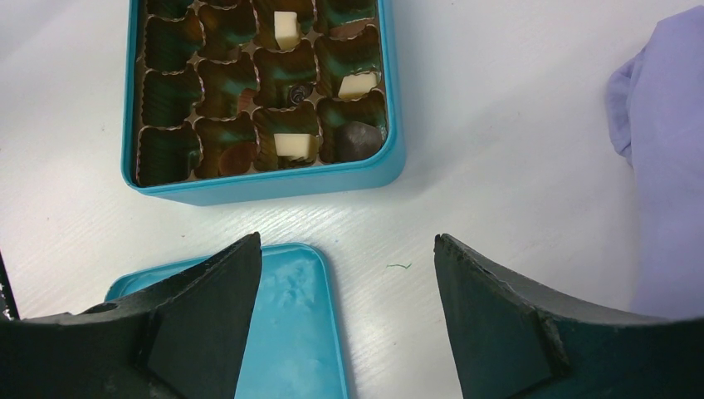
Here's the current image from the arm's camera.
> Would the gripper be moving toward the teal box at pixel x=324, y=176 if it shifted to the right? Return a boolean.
false
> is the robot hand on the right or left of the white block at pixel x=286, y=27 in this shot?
right
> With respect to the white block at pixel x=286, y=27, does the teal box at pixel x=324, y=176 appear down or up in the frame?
down
